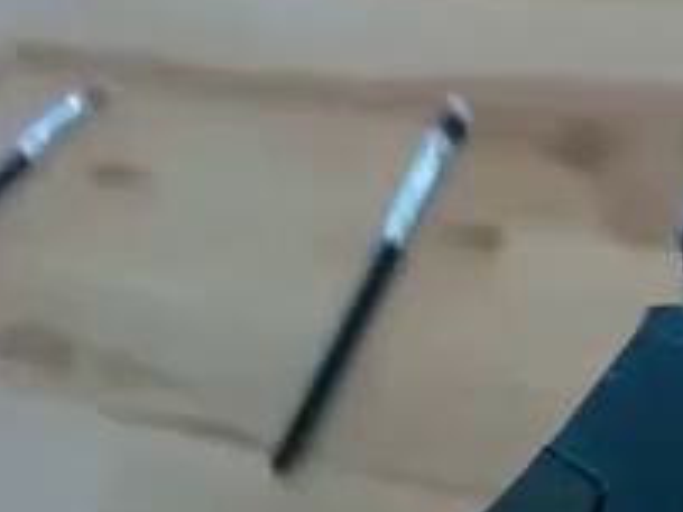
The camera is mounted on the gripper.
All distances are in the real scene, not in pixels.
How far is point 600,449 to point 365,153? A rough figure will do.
I'd say 13 in.
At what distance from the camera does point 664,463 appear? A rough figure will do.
Approximately 3 in.
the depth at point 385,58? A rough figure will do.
Somewhere near 16 in.
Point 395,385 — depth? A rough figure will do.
15 in.
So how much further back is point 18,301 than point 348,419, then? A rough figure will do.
Estimated 3 in.
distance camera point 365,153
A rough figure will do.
The depth is 16 in.
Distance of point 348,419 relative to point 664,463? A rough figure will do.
That's roughly 12 in.
